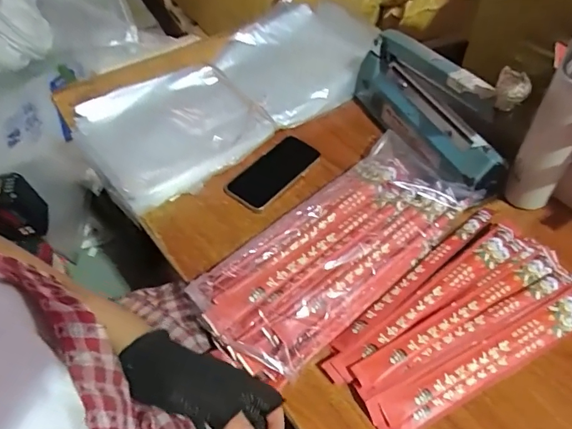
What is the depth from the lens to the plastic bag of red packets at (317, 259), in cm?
54.9
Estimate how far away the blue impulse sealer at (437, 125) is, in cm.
63.4
